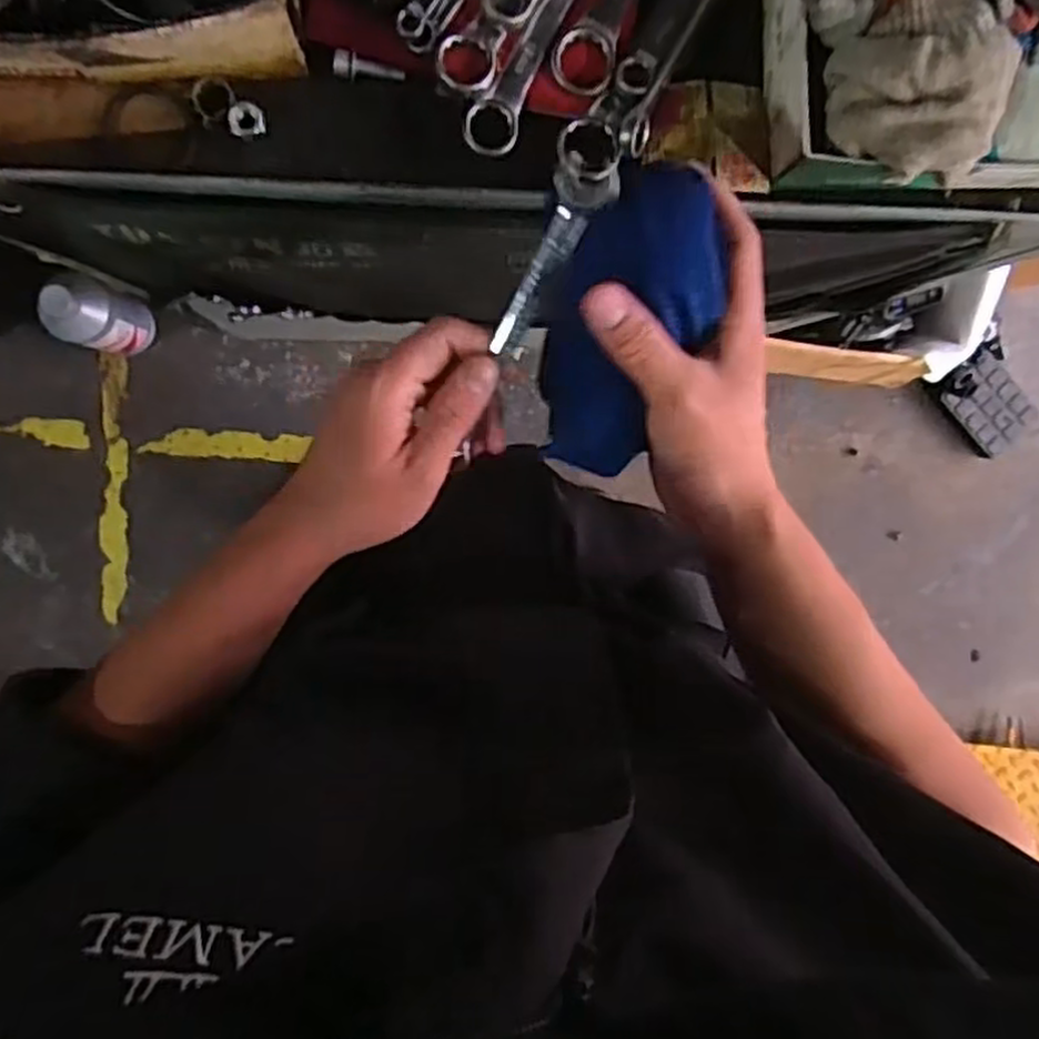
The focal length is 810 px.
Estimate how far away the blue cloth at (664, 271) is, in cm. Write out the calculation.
Edges: (707, 181), (546, 458)
Physical size ≈ 14.6 cm
Apparent size = √((707 - 546)² + (458 - 181)²) = 320 px
Depth = focal length × physical size / apparent size = 810 × 14.6 / 320 = 37.0 cm
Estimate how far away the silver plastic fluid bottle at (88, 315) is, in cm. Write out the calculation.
Edges: (38, 293), (154, 339)
Physical size ≈ 18.7 cm
Apparent size = √((154 - 38)² + (339 - 293)²) = 125 px
Depth = focal length × physical size / apparent size = 810 × 18.7 / 125 = 121.2 cm
